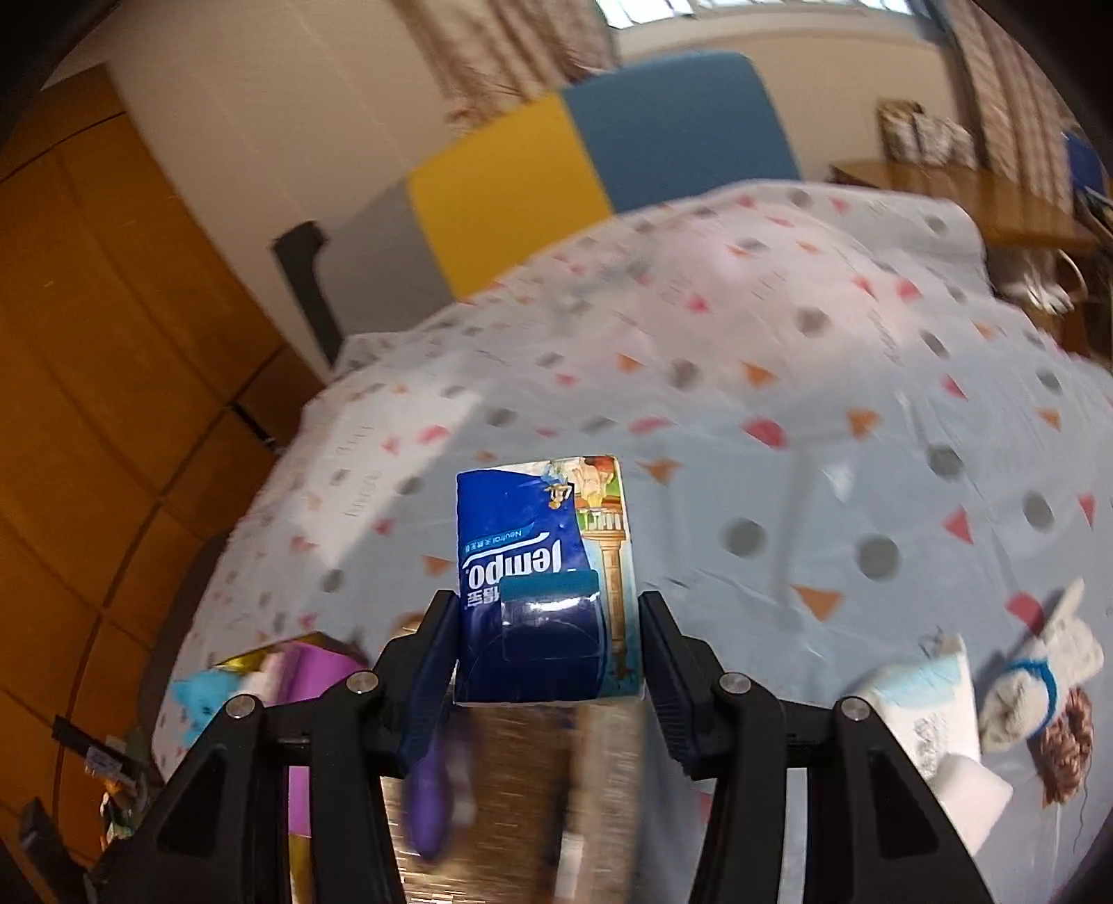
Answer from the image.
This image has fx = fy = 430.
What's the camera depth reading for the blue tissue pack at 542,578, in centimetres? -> approximately 11.0 centimeters
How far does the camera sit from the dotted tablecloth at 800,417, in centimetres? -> approximately 28.7 centimeters
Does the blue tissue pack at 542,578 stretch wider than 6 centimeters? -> no
